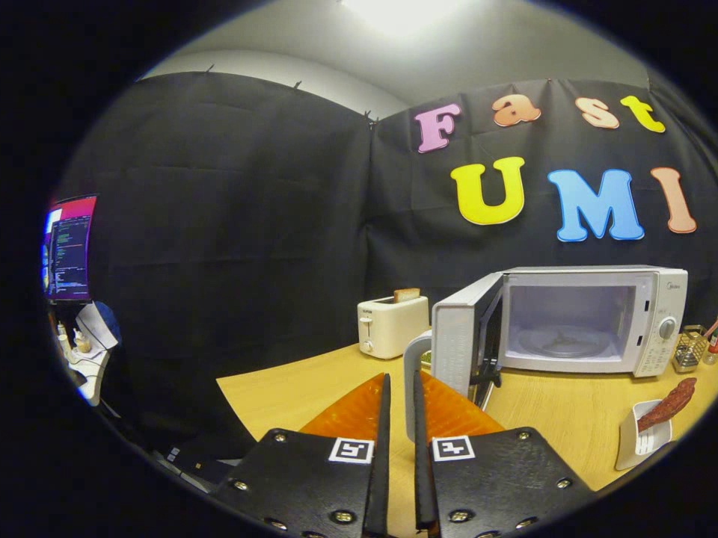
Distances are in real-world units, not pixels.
As the crow flies, point [379, 250] to point [260, 195] is sixty-one centimetres.
From the lens, point [254, 288] is about eighty-nine centimetres away.
The z-distance from the camera to point [502, 224] is seventy-nine centimetres.
Ranking point [270, 216] and point [379, 250] by depth, the farther comes out as point [379, 250].
Along the camera's viewing axis, point [389, 132] is one hundred twenty centimetres out.
The scene depth at point [260, 195] is ninety centimetres.
